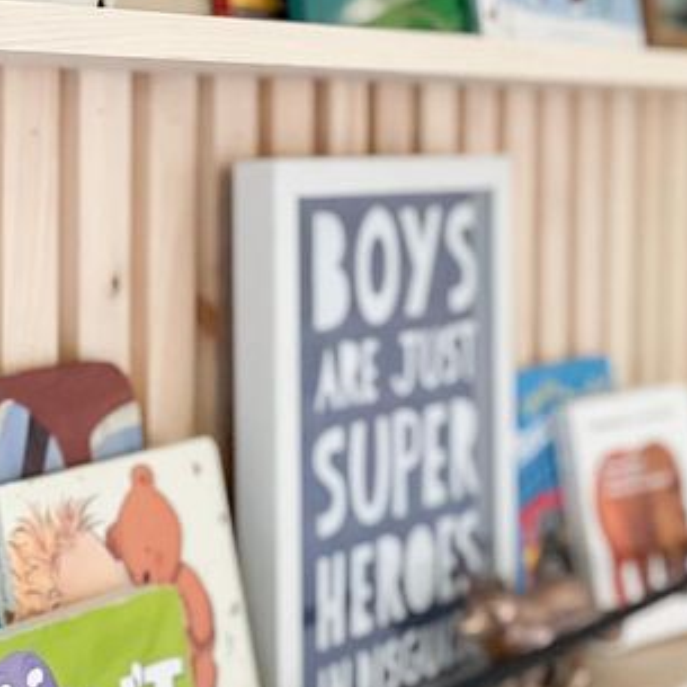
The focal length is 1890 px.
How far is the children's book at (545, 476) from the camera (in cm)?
143.9
